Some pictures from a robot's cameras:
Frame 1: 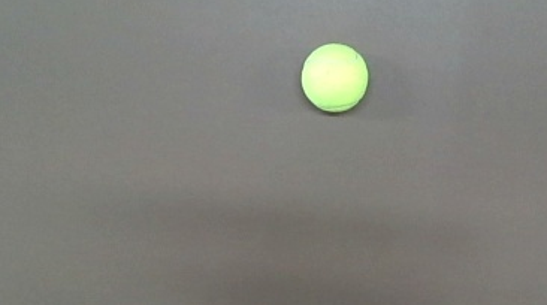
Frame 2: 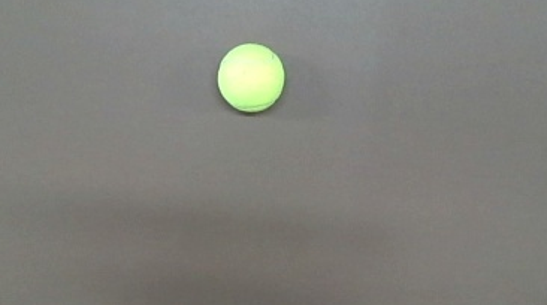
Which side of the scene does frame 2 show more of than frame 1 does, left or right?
right
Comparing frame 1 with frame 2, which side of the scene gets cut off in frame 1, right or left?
right
